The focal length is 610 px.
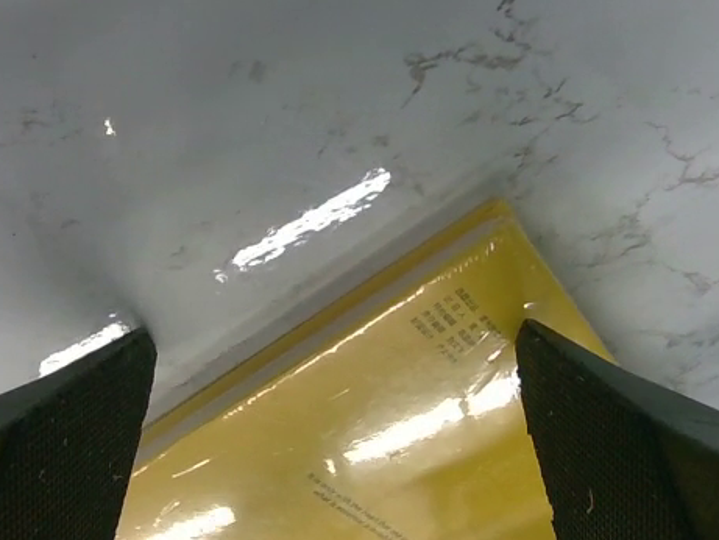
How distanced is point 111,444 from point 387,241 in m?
0.075

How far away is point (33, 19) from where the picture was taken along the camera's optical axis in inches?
3.66

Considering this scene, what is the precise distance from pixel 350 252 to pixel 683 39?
0.084m

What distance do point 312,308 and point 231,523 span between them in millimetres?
74

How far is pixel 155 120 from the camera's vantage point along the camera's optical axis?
11.0 cm

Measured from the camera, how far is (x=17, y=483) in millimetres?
87

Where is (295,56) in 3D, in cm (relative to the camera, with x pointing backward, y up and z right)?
(-10.8, 3.8, -1.2)

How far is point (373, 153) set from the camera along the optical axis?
0.127m

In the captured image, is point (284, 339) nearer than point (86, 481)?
No

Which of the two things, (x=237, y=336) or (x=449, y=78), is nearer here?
(x=449, y=78)

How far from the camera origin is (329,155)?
125mm

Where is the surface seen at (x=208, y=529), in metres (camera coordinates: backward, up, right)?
(-0.180, -0.077, -0.045)

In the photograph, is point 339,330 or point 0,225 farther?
point 339,330

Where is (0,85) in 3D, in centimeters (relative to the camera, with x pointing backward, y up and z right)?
(-9.9, 3.1, -6.0)

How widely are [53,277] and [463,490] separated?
131mm

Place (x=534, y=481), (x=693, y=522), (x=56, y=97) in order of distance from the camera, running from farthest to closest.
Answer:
(x=534, y=481) > (x=56, y=97) > (x=693, y=522)

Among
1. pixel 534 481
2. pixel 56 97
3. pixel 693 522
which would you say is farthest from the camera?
pixel 534 481

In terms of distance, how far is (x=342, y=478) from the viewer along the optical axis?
0.574 ft

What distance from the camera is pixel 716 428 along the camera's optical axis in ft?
0.280

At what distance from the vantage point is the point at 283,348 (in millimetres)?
157

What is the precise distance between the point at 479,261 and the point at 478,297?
0.010 meters

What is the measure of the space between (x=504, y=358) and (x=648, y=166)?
5.9 centimetres

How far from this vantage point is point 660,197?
15.9 centimetres
